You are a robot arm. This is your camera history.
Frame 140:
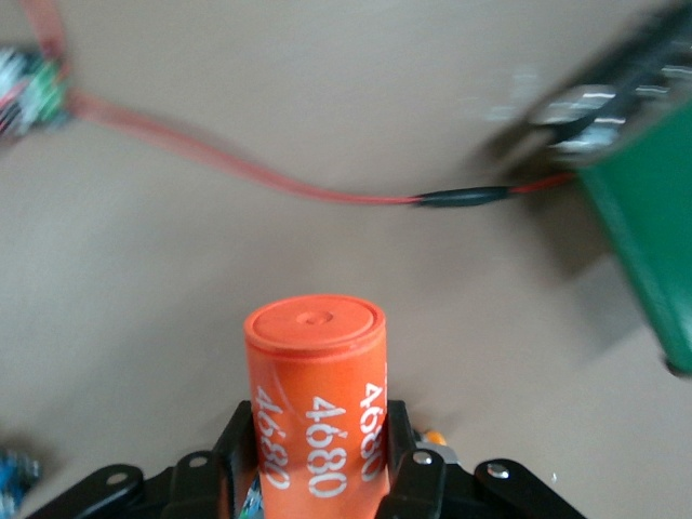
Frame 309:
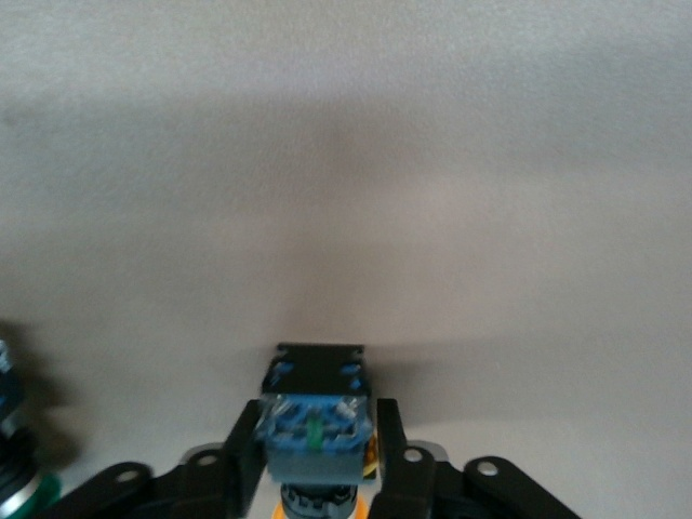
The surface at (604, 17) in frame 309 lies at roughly 108 mm from the camera.
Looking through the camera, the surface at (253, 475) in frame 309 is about 137 mm away.
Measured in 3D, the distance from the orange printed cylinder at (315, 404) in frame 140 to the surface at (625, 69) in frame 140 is 202 mm.
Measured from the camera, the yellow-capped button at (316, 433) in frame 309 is 130 mm away.
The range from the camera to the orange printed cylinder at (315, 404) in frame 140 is 117 mm.
